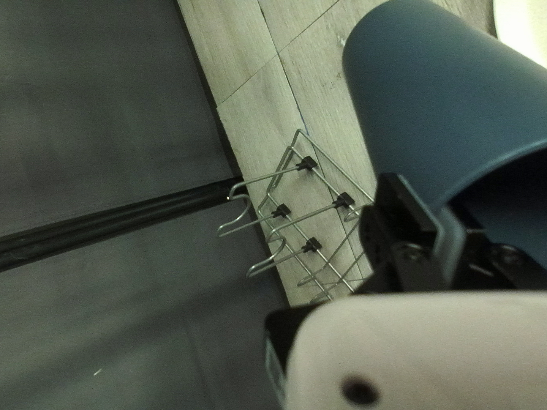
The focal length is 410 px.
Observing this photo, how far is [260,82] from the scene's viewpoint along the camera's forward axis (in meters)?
0.55

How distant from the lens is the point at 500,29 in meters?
0.33

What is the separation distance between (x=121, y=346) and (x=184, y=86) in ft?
1.37

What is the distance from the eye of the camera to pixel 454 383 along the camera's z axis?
67 mm

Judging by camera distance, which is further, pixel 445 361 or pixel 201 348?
pixel 201 348

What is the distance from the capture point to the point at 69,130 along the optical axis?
565mm

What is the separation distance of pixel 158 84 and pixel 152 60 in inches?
1.56

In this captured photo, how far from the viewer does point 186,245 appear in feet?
2.04

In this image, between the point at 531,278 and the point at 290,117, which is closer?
the point at 531,278

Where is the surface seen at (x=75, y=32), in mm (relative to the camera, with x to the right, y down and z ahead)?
(-296, -258, 593)

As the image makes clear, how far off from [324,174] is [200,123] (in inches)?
10.50

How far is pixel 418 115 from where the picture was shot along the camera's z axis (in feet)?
0.47

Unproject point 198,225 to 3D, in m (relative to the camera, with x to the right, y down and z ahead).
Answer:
(-0.118, 0.032, 0.641)

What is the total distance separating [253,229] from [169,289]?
0.16m

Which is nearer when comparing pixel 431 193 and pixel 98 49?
pixel 431 193

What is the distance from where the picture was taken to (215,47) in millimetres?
602

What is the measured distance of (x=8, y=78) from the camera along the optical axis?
52.7cm

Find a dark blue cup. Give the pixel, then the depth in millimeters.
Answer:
(452,114), 133 millimeters
